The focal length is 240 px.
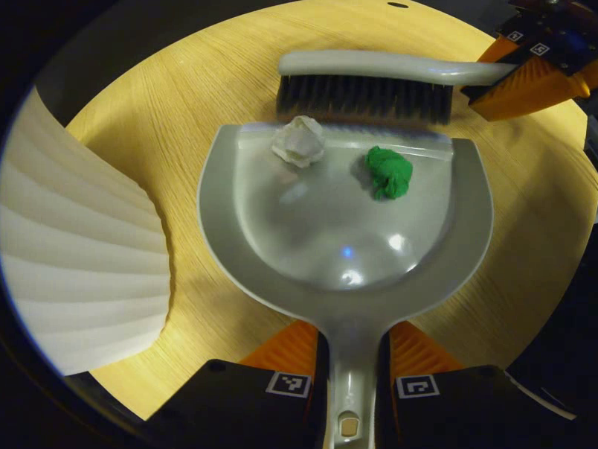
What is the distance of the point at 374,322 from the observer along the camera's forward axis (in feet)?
0.38

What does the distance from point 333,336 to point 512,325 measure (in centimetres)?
19.5

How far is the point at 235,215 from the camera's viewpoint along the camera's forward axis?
0.16 metres

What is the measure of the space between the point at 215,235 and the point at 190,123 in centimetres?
15.4

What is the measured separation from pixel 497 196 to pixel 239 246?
0.23 meters

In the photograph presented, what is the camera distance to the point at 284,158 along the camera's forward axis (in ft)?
0.54

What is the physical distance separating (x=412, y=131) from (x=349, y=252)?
0.12 meters

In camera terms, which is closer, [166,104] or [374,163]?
[374,163]

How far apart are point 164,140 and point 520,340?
1.459 feet

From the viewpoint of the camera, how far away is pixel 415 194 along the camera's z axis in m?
0.15

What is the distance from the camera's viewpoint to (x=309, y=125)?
0.486 feet

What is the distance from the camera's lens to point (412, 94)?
124 millimetres

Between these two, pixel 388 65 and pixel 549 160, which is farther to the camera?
pixel 549 160

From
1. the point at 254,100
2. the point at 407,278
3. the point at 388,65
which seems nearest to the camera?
the point at 388,65

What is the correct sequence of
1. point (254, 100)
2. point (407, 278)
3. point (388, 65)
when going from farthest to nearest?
point (254, 100) → point (407, 278) → point (388, 65)

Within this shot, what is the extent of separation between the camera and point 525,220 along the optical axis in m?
0.16

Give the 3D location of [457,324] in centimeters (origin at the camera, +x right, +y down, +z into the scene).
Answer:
(12.8, 9.9, 15.2)

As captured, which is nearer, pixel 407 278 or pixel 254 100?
pixel 407 278

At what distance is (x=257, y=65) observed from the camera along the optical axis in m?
0.22

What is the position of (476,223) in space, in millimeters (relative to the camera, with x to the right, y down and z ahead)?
(117, 0, 126)

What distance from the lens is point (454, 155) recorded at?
0.15 metres

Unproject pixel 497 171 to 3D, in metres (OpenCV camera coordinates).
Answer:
(0.189, -0.059, 0.166)

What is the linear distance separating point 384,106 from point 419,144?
0.05 m
